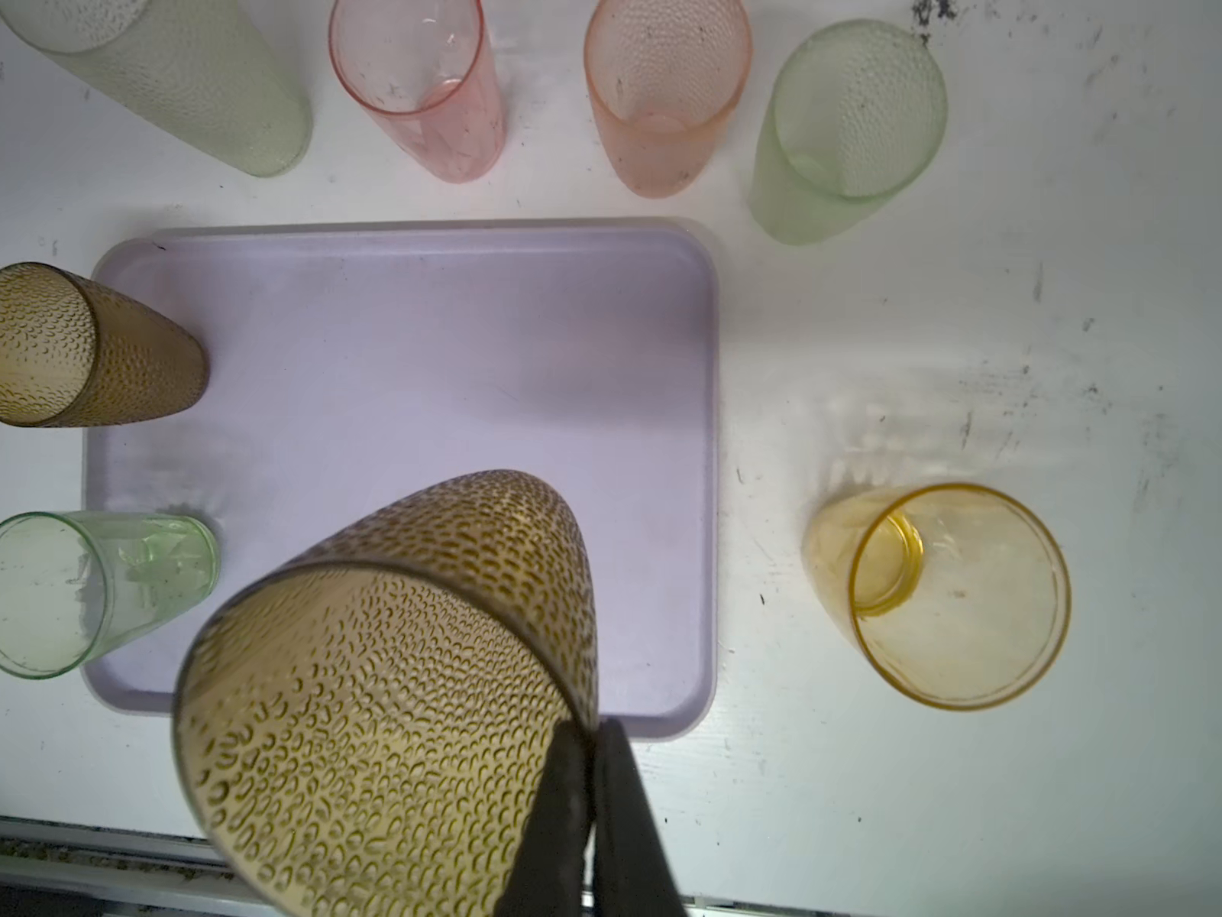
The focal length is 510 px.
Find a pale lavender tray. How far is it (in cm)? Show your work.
Pixel: (416, 358)
Opposite edges: (85, 478), (715, 480)
Apparent size = √((715 - 85)² + (480 - 478)²) = 630 px
Physical size ≈ 38.6 cm
Depth = focal length × physical size / apparent size = 510 × 38.6 / 630 = 31.2 cm
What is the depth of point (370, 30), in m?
0.256
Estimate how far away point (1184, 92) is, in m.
0.282
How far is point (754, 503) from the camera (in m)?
0.296
